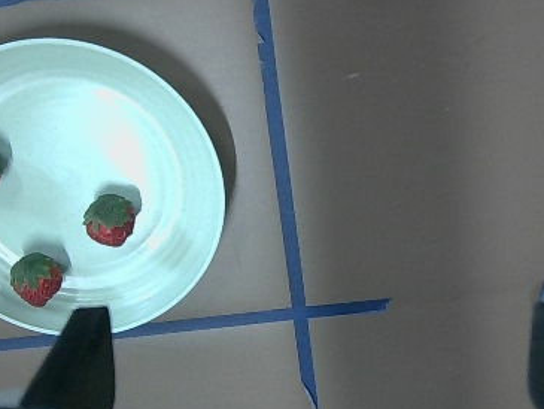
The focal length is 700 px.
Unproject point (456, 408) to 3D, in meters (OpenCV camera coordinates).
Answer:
(0.135, 0.148, 0.520)

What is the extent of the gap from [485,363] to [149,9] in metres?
0.334

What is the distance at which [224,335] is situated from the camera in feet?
1.630

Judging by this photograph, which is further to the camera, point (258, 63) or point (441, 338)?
point (441, 338)

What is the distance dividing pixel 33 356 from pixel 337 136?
0.269m

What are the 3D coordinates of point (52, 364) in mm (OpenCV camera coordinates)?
(-37, 27, 120)

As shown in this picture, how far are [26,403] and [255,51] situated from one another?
32.8 centimetres

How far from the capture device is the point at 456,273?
474 mm

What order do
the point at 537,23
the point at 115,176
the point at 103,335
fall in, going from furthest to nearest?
1. the point at 115,176
2. the point at 537,23
3. the point at 103,335

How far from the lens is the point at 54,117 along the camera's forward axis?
42.7 centimetres

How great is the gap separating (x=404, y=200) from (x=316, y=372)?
14.5cm

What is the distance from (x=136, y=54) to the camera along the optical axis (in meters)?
0.416

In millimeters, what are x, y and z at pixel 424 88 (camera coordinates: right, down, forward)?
(93, -71, 422)

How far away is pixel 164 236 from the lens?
45.6 centimetres

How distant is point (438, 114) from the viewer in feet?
1.406

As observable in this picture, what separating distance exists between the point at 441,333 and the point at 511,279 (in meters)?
0.061

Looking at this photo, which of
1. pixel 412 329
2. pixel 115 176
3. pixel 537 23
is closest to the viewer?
pixel 537 23

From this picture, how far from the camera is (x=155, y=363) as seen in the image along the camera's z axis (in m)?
0.507

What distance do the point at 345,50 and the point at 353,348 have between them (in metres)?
0.213

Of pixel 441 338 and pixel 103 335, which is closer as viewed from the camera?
pixel 103 335

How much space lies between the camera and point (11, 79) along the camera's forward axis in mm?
412

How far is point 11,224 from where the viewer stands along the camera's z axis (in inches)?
17.99

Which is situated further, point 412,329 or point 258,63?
point 412,329
